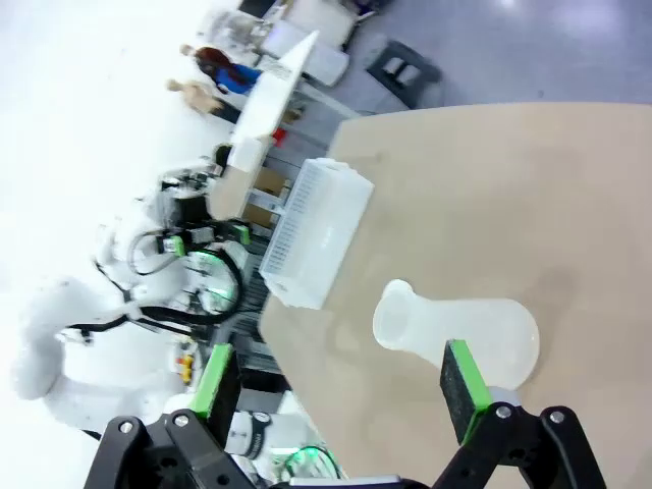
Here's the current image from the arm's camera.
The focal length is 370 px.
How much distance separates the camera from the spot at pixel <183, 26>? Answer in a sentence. The picture puts the spot at pixel <183, 26> at a depth of 3.93m.
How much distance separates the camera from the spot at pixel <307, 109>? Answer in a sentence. The spot at pixel <307, 109> has a depth from the camera of 4.27m.
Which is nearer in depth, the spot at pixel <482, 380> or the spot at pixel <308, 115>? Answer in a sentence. In the comparison between the spot at pixel <482, 380> and the spot at pixel <308, 115>, the closer to the camera is the spot at pixel <482, 380>.
